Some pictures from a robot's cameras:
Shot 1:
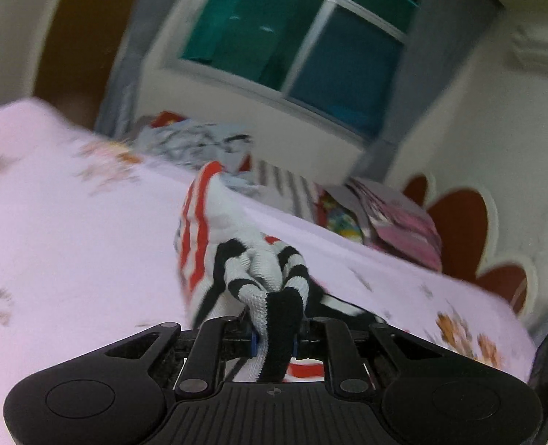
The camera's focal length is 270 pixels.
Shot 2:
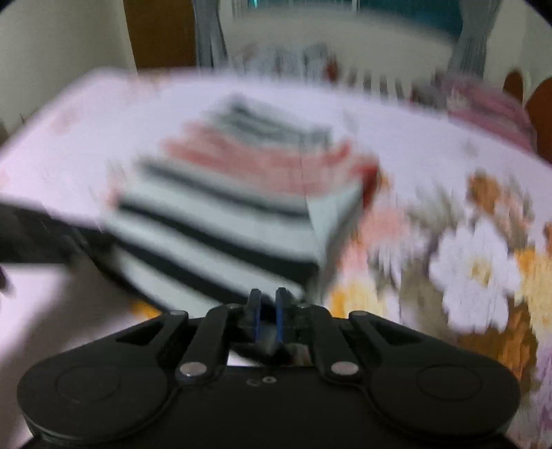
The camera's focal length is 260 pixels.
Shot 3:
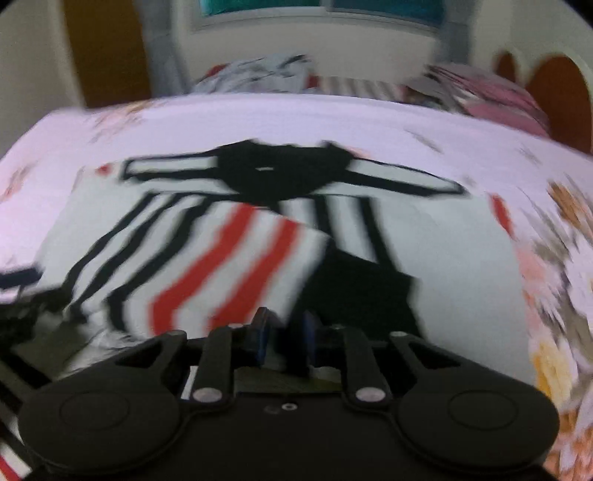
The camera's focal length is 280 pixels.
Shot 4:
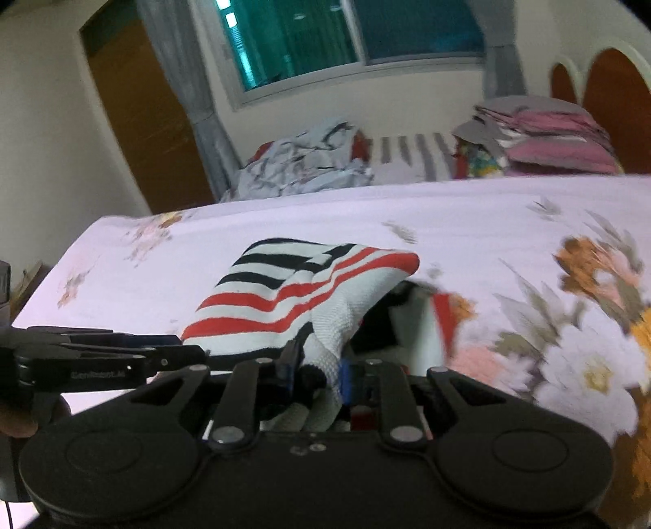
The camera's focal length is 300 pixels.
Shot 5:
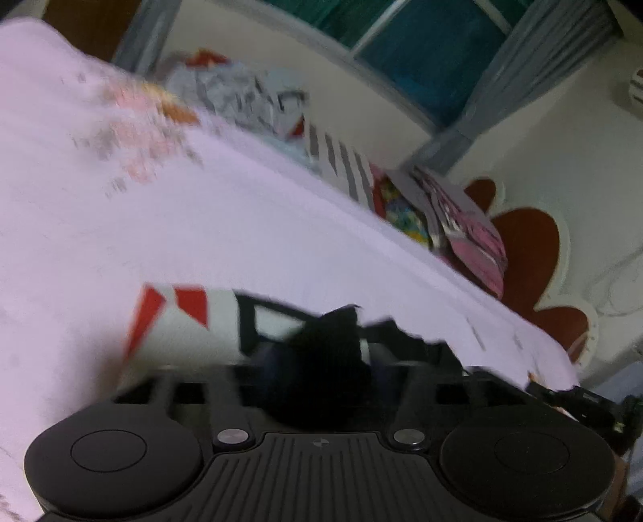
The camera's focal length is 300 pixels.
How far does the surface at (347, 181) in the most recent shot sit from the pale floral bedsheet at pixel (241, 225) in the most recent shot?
The segment joining the pale floral bedsheet at pixel (241, 225) in the most recent shot and the surface at (347, 181) in the most recent shot has a length of 1.13 meters.
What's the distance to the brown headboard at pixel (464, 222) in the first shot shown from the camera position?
The brown headboard at pixel (464, 222) in the first shot shown sits 1.27 meters from the camera.
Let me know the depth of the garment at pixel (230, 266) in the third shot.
Relative to the camera, the garment at pixel (230, 266) in the third shot sits at a depth of 0.19 meters.
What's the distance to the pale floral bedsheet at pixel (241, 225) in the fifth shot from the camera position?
Measured from the camera, the pale floral bedsheet at pixel (241, 225) in the fifth shot is 0.22 meters away.
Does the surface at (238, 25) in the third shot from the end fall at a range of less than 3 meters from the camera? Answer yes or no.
yes
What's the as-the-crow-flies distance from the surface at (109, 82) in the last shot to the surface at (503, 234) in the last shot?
Going straight from the surface at (109, 82) in the last shot to the surface at (503, 234) in the last shot covers 1.75 meters.
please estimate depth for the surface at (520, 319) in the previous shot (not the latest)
The distance between the lens and the surface at (520, 319) in the previous shot (not the latest) is 0.24 meters.
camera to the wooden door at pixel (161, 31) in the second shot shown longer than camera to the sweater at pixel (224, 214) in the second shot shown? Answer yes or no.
yes
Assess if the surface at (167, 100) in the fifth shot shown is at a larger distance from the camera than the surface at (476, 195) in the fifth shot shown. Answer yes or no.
no
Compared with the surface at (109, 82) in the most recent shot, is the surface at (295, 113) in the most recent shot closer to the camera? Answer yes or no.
no
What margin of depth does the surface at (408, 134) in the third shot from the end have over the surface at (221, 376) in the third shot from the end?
The range offset of the surface at (408, 134) in the third shot from the end beyond the surface at (221, 376) in the third shot from the end is 0.27 meters.
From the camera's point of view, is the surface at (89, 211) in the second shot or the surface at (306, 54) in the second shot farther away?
Measured from the camera, the farther of the surface at (306, 54) in the second shot and the surface at (89, 211) in the second shot is the surface at (306, 54) in the second shot.
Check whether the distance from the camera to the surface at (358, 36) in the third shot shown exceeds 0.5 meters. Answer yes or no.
yes
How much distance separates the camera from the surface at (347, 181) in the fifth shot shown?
In camera coordinates, the surface at (347, 181) in the fifth shot shown has a depth of 1.27 meters.
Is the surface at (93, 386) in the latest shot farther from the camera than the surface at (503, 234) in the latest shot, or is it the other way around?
For the surface at (93, 386) in the latest shot versus the surface at (503, 234) in the latest shot, the deeper object is the surface at (503, 234) in the latest shot.
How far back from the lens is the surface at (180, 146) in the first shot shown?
The surface at (180, 146) in the first shot shown appears at a camera distance of 1.17 meters.
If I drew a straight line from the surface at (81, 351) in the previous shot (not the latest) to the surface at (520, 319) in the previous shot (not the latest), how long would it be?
A string stretched from the surface at (81, 351) in the previous shot (not the latest) to the surface at (520, 319) in the previous shot (not the latest) would measure 0.36 meters.
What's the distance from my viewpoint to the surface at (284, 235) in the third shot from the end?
The estimated depth of the surface at (284, 235) in the third shot from the end from the camera is 0.21 meters.
